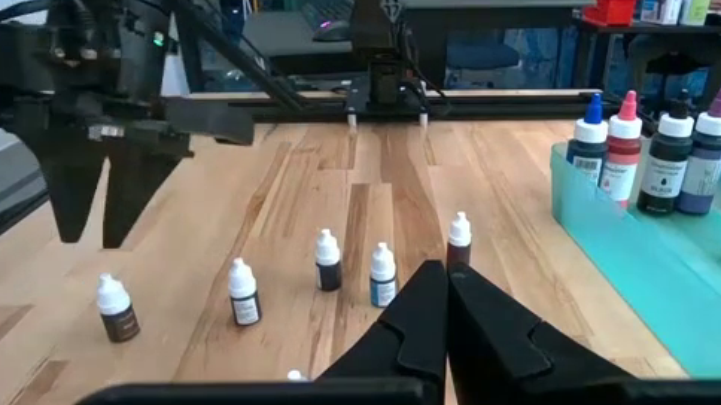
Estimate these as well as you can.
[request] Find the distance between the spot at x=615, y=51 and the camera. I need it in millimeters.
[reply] 2761 mm
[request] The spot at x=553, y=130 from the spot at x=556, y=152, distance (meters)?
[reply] 0.275 m
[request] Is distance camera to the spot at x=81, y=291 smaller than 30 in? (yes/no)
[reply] yes
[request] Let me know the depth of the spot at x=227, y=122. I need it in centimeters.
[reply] 30.2 cm
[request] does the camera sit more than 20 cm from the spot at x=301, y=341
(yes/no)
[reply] yes
